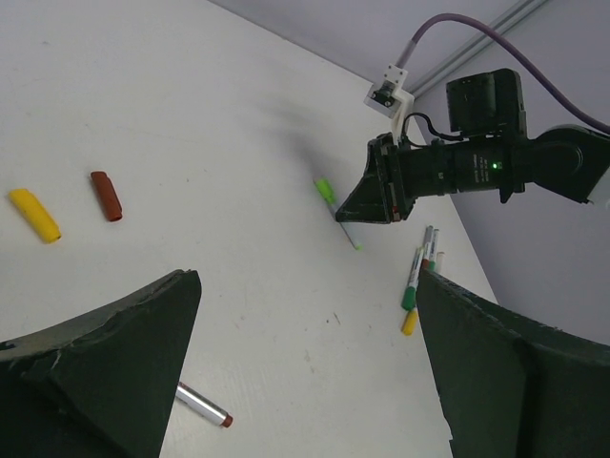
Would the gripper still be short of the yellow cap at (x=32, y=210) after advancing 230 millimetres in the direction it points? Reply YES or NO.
NO
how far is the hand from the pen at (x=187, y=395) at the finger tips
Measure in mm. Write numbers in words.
One hundred eighty-seven millimetres
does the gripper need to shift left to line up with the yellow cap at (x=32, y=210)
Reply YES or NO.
YES
